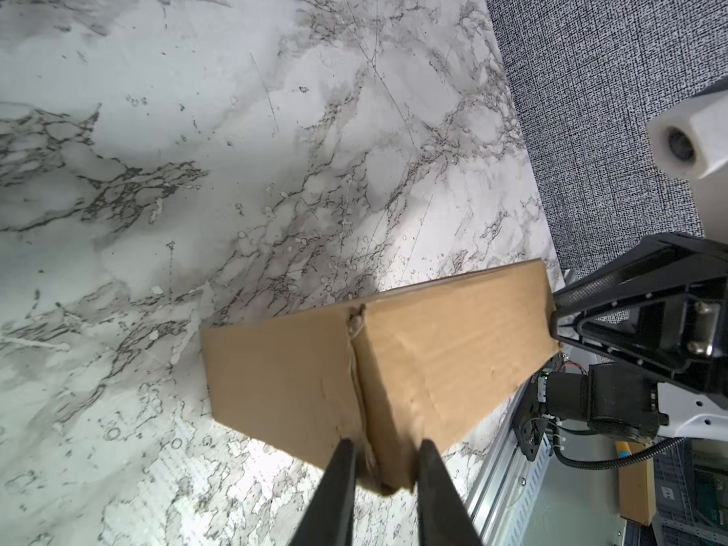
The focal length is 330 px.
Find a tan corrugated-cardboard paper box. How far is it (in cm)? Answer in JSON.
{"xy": [391, 369], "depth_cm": 8.8}
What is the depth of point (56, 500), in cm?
14.6
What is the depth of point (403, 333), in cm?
9.4
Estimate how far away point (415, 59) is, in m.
0.376
